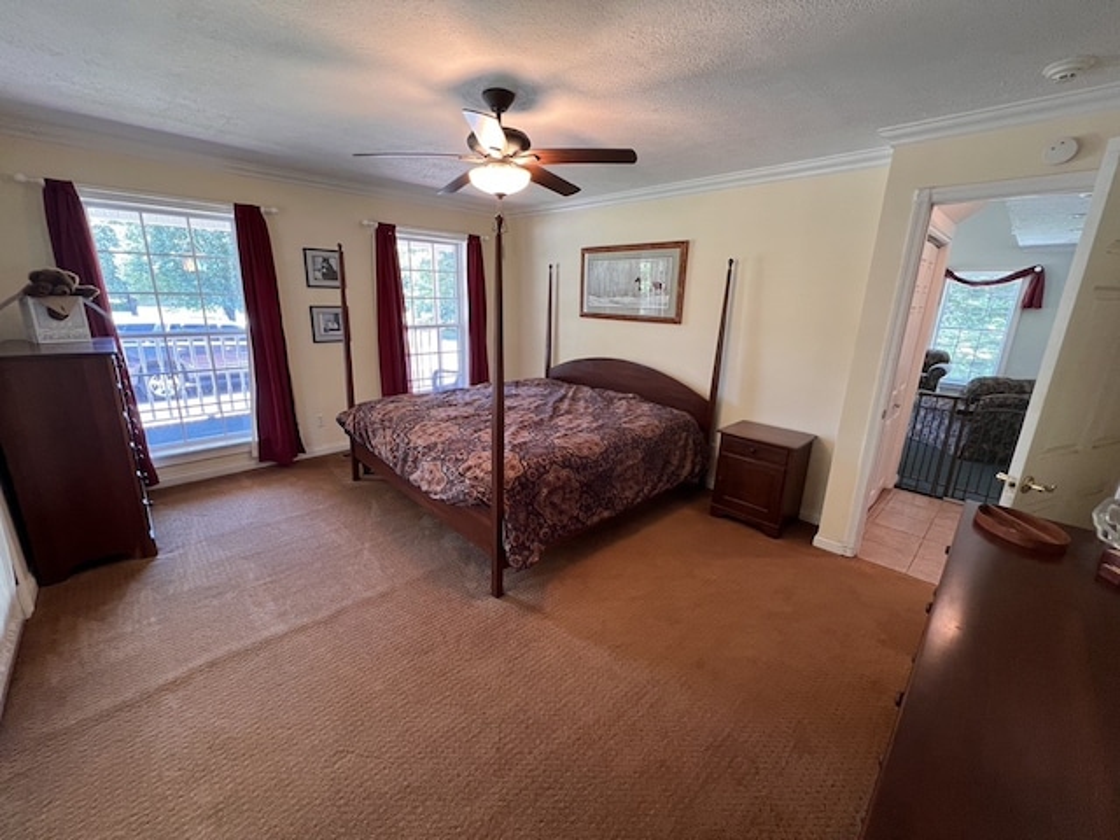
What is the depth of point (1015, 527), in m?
1.44
